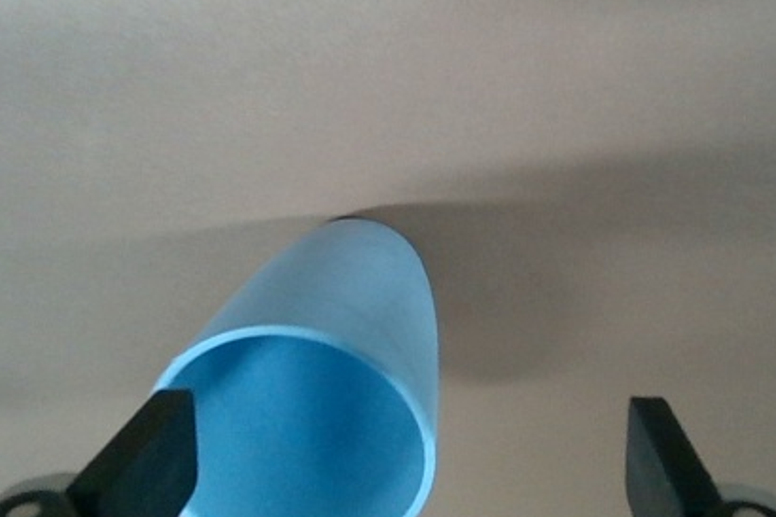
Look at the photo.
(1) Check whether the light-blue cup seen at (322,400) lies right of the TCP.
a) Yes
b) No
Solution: b)
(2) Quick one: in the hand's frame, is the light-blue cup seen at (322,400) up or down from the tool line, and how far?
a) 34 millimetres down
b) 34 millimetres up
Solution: a)
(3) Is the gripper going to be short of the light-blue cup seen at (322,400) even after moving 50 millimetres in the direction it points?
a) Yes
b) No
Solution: a)
